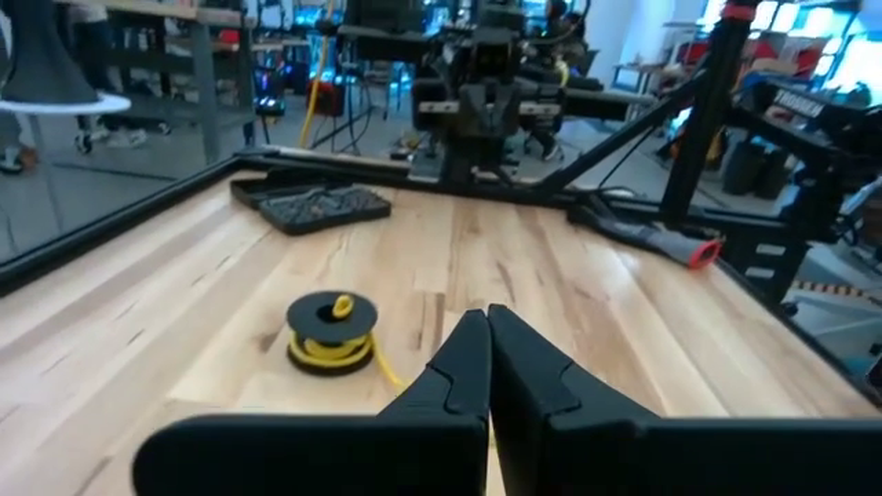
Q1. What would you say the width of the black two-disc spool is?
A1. 0.054 meters

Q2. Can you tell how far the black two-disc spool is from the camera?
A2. 0.340 meters

